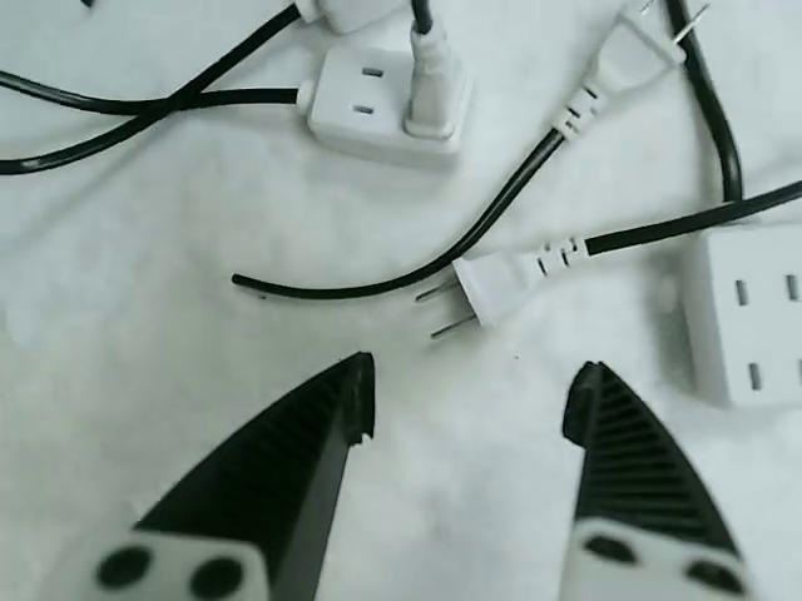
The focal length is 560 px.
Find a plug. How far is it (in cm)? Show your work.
Position in the image: (496, 282)
Opposite edges: (496, 253), (510, 313)
Size in the image = √((510 − 496)² + (313 − 253)²) = 62 px
Actual size ≈ 2.0 cm
Depth = focal length × actual size / size in the image = 560 × 2.0 / 62 = 18.1 cm
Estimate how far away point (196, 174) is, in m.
0.208
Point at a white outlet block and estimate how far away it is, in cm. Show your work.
Position in the image: (742, 268)
Opposite edges: (743, 226), (743, 406)
Size in the image = 406 − 226 = 180 px
Actual size ≈ 4.6 cm
Depth = focal length × actual size / size in the image = 560 × 4.6 / 180 = 14.3 cm
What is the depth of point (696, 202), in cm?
17.0
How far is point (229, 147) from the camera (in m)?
0.205
